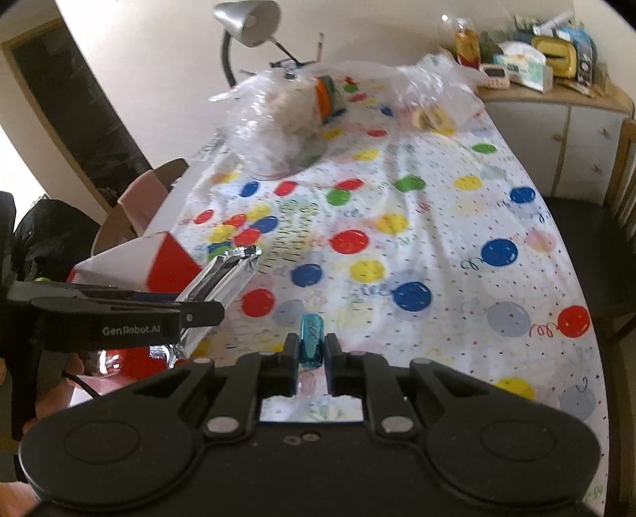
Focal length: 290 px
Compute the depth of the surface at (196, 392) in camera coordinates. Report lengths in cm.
7.1 cm.

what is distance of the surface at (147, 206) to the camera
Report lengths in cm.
81.9 cm.

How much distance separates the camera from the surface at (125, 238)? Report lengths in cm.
78.4 cm.

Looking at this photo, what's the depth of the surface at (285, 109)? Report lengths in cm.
46.7 cm.

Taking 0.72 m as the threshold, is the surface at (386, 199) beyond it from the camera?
No.

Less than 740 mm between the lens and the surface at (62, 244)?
No.

